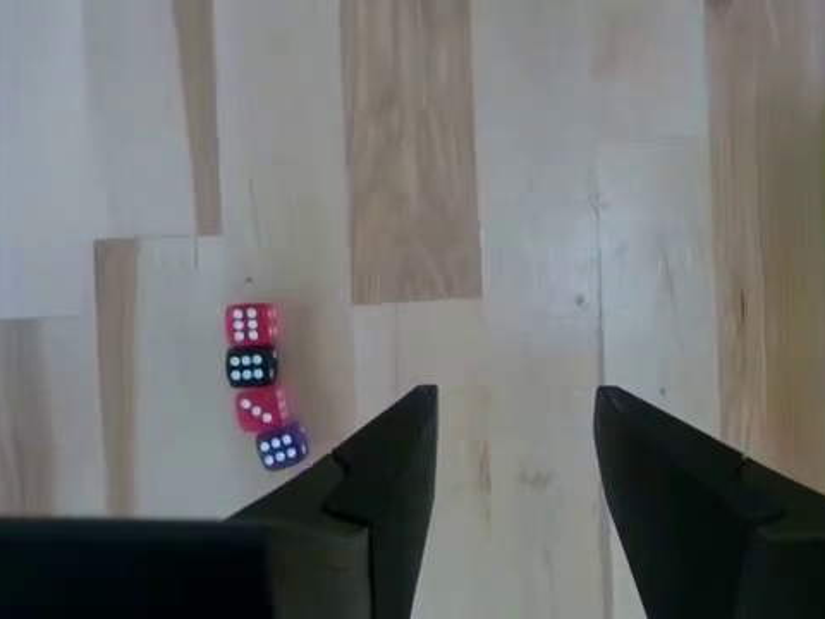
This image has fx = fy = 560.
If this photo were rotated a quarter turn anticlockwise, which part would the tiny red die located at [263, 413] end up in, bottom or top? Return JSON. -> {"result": "bottom"}
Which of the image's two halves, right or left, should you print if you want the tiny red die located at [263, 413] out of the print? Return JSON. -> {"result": "right"}
